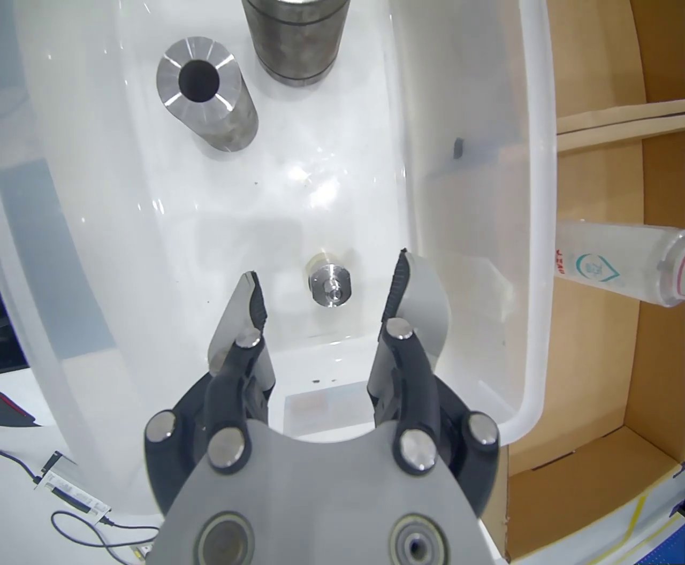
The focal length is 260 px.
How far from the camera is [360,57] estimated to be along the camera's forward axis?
15.7 centimetres

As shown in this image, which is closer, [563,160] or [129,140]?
[129,140]

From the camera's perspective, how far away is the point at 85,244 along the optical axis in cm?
16.5

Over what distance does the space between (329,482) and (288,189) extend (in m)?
0.160

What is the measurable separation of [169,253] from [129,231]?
0.029 metres

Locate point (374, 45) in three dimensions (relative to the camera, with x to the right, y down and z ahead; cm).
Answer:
(2.7, -14.6, 15.6)

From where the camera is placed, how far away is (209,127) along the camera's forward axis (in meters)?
0.119

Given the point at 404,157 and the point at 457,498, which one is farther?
the point at 404,157

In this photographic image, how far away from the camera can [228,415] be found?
0.064 meters

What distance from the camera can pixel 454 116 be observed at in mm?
127

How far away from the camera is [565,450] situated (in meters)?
0.254

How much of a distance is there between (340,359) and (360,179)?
137 mm

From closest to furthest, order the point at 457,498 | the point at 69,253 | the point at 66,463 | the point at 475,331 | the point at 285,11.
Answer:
the point at 457,498 → the point at 285,11 → the point at 475,331 → the point at 69,253 → the point at 66,463

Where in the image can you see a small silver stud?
[329,285]

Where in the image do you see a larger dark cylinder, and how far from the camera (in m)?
(297, 38), 0.112 m

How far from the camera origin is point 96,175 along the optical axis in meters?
0.156

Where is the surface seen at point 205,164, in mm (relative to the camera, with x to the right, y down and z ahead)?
(-83, -71, 164)

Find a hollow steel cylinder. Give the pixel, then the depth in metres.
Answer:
(208, 97), 0.116 metres

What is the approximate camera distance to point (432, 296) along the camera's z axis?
0.325ft

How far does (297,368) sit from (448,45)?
0.223 metres

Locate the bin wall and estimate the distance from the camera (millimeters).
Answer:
(535, 214), 93 millimeters
